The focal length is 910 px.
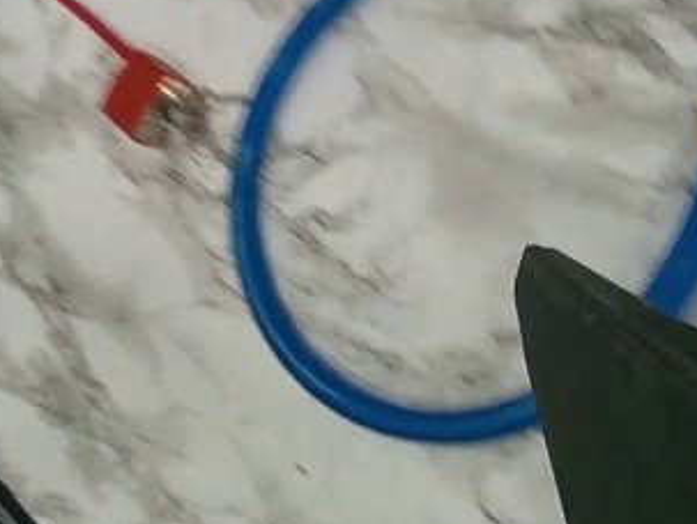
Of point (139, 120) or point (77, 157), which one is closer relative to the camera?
point (139, 120)

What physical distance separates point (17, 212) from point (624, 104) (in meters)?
0.307

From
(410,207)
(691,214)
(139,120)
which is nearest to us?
(691,214)

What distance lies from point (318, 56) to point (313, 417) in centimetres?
14.0

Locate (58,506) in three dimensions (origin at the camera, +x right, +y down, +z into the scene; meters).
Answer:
(-0.136, 0.114, 0.429)

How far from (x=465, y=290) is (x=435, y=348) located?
2.3 centimetres

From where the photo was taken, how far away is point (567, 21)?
30.0cm

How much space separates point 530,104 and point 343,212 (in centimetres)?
8.2

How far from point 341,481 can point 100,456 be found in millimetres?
131

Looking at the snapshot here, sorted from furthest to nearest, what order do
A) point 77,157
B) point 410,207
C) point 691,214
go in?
point 77,157 → point 410,207 → point 691,214

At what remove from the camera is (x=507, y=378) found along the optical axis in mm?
310

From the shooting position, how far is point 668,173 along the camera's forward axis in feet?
0.926

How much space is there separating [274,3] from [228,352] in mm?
146

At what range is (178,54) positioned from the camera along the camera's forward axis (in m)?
0.396

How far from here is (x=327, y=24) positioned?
1.140 ft

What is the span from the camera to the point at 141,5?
41.1 centimetres

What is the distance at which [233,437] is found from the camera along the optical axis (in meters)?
0.373

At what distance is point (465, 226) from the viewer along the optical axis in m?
0.319

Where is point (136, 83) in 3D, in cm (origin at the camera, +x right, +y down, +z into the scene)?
(-9.2, -7.7, 38.3)

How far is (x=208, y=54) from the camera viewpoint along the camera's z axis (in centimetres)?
38.6

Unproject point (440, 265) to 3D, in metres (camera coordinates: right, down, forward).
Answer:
(0.032, 0.001, 0.323)

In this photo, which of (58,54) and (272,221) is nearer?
(272,221)

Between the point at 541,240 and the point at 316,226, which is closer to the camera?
the point at 541,240
